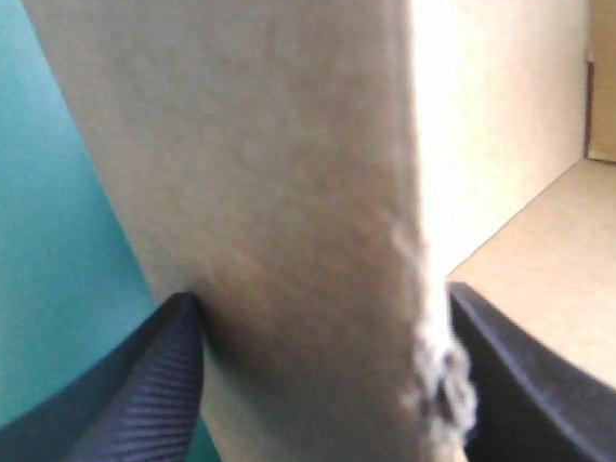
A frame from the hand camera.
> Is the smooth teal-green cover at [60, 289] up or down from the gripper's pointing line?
down
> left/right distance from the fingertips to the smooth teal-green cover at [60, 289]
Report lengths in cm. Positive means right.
-12.5
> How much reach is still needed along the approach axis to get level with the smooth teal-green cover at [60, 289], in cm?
13.0
